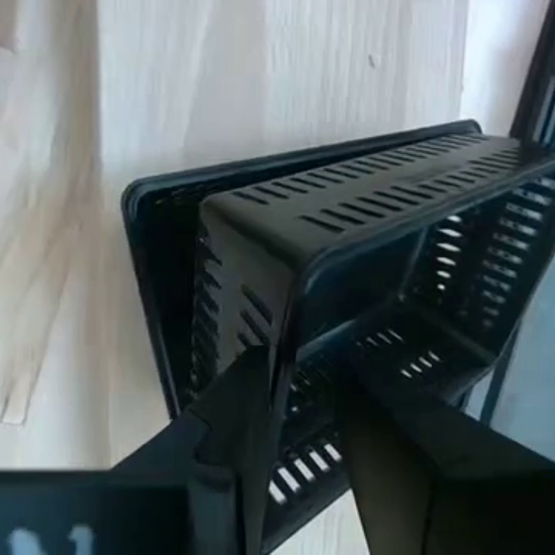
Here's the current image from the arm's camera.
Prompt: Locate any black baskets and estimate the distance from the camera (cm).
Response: (x=370, y=232), 11 centimetres

